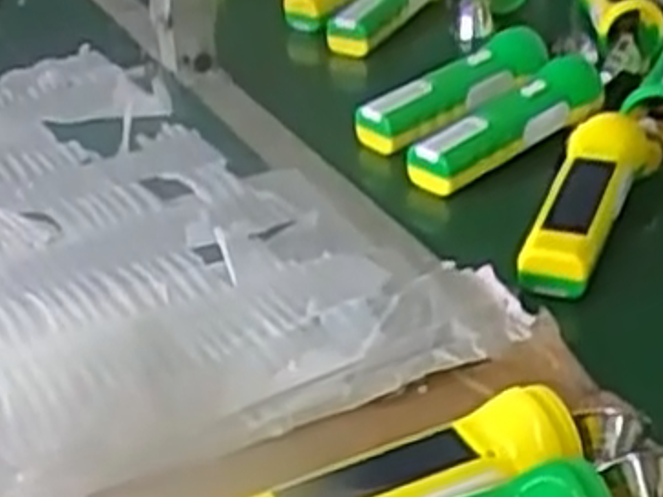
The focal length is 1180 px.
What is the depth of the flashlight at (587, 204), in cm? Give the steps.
Opposite edges: (633, 117), (531, 292)
True size: about 12.9 cm
Apparent size = sqrt((633 - 531)^2 + (292 - 117)^2) = 203 px
Depth = focal length * true size / apparent size = 1180 * 12.9 / 203 = 75.0 cm
